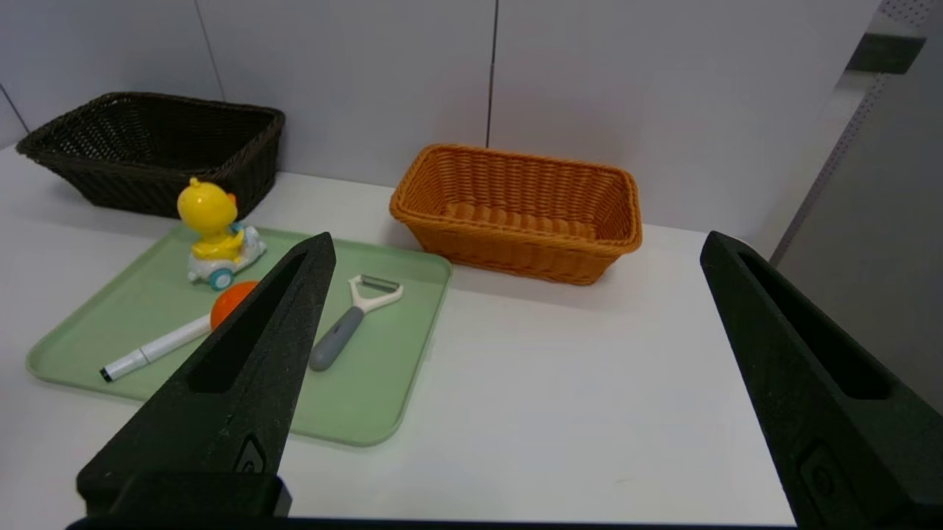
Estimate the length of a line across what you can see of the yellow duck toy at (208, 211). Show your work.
True size ~ 8.9 cm
Edges: (201, 182), (220, 259)
Size in the image = sqrt((220 - 201)**2 + (259 - 182)**2) = 79 px
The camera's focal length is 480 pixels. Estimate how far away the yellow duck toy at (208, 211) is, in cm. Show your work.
Depth = focal length * true size / size in the image = 480 * 8.9 / 79 = 54.1 cm
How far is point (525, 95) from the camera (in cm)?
62.4
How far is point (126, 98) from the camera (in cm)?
72.3
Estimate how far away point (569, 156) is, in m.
0.668
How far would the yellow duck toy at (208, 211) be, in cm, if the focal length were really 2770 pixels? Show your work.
Depth = focal length * true size / size in the image = 2770 * 8.9 / 79 = 312.1 cm
